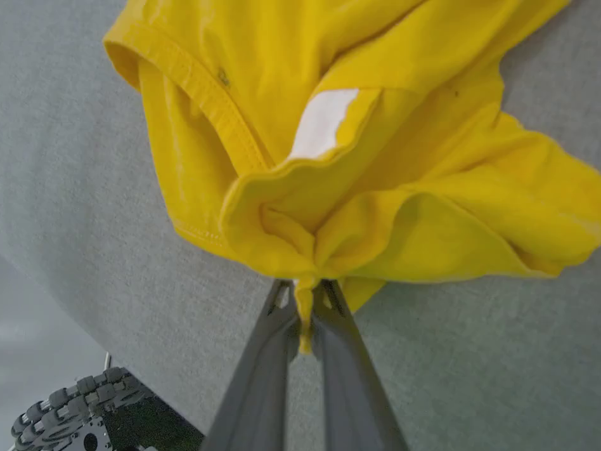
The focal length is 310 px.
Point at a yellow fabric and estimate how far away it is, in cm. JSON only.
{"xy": [447, 197], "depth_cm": 9.0}
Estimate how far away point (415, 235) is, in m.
0.093
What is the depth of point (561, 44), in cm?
11.3
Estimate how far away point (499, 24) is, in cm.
9.4
